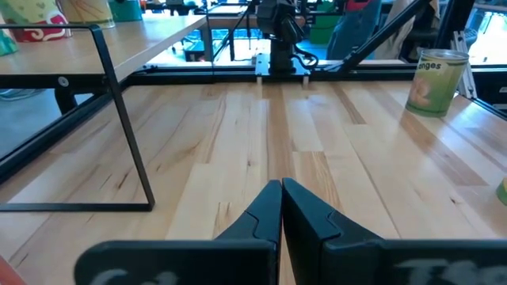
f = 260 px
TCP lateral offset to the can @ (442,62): Right 0.277 metres
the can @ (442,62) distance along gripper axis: 0.318 metres
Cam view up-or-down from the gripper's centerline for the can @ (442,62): Up
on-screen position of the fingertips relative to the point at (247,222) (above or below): Above
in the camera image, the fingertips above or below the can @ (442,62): Below
